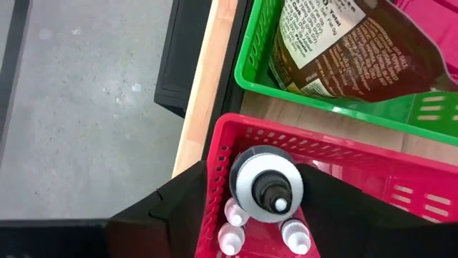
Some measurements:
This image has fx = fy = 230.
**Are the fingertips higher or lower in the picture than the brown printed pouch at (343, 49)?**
Lower.

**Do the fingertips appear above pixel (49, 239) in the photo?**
Yes.

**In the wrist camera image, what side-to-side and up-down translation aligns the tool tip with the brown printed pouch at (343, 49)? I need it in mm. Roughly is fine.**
Right 42 mm / up 54 mm.

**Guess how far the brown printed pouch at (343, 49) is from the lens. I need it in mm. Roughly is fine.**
105 mm.

